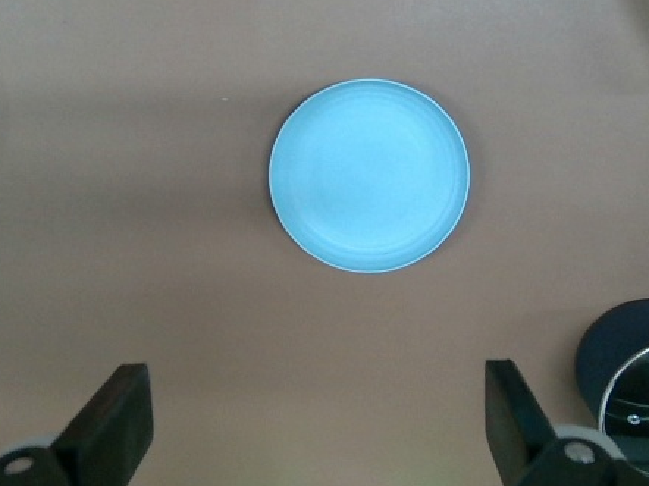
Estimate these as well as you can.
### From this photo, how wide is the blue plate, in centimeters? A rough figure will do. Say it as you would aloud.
Twenty centimetres.

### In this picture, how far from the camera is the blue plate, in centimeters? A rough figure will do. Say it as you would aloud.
Fifty-eight centimetres.

